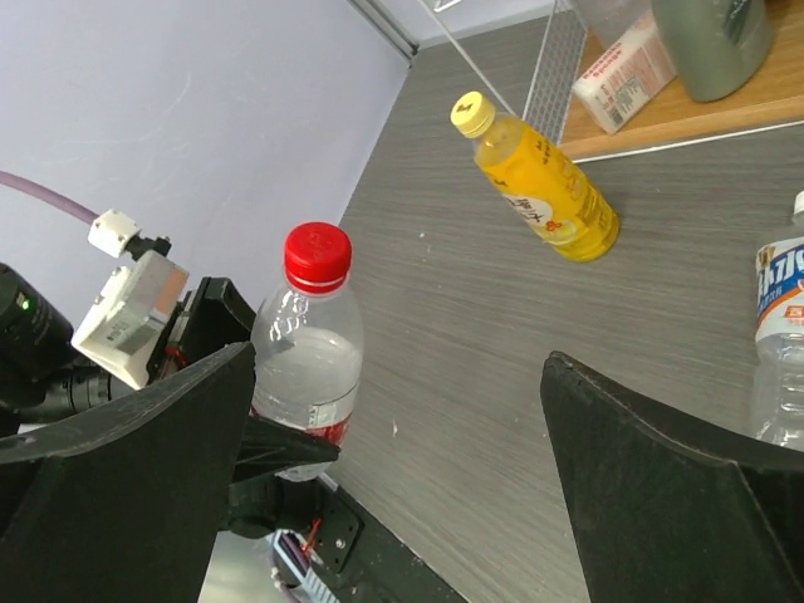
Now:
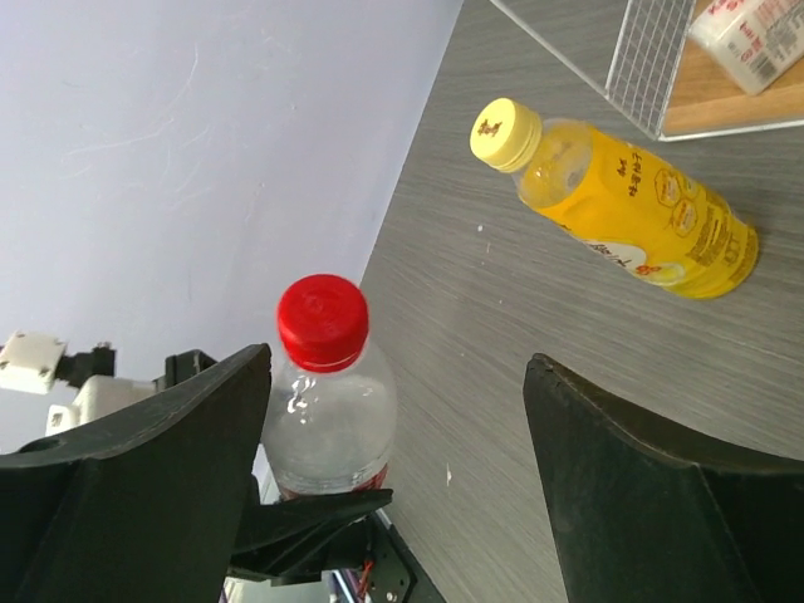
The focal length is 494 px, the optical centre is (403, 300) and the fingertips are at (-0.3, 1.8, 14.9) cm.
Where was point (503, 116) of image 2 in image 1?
[473, 100]
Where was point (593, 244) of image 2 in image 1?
[520, 199]
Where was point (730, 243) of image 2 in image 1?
[602, 214]
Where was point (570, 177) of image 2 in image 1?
[509, 146]
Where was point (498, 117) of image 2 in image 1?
[470, 101]
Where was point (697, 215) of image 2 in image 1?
[582, 188]
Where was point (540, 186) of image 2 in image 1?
[490, 151]
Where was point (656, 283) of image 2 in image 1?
[557, 243]
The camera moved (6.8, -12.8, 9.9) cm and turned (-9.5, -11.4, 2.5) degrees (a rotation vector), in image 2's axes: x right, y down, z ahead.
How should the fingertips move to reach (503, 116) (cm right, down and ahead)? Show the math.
Match in image 1: (473, 100)
Lens distortion: small
With the camera's turn undone = (473, 100) rotated by (9.5, 11.4, -2.5) degrees = (577, -23)
Disparity in y = -23 - 116 = -139 px
Pixels from centre = -23 - 300 = -323 px
Depth = (focal length · move down - pixels from centre · move ahead) / disparity = (494 · (-12.8) - (-323) · 9.9) / (-139) = (-6323.2 - (-3197.7)) / (-139) = -3125.5 / (-139) = 22.5 cm
Right of the camera = (x - centre x) · depth / focal length = (503 - 403) · 22.5 / 494 = 4.6 cm
Down from the camera = (y - centre y) · depth / focal length = (116 - 300) · 22.5 / 494 = -8.4 cm
From the fingertips = (right, down, depth) - fingertips = (4.6, -8.4, 22.5) - (-0.3, 1.8, 14.9) = (4.9, -10.2, 7.6) cm
Between the fingers? no
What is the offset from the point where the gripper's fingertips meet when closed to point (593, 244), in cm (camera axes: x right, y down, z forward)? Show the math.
Match in image 1: (520, 199)
Lens distortion: small
With the camera's turn undone = (520, 199) rotated by (9.5, 11.4, -2.5) degrees = (633, 90)
Disparity in y = 90 - 244 = -154 px
Pixels from centre = 90 - 300 = -210 px
Depth = (focal length · move down - pixels from centre · move ahead) / disparity = (494 · (-12.8) - (-210) · 9.9) / (-154) = (-6323.2 - (-2079)) / (-154) = -4244.2 / (-154) = 27.6 cm
Right of the camera = (x - centre x) · depth / focal length = (593 - 403) · 27.6 / 494 = 10.6 cm
Down from the camera = (y - centre y) · depth / focal length = (244 - 300) · 27.6 / 494 = -3.1 cm
From the fingertips = (right, down, depth) - fingertips = (10.6, -3.1, 27.6) - (-0.3, 1.8, 14.9) = (10.9, -4.9, 12.7) cm
Between the fingers? no
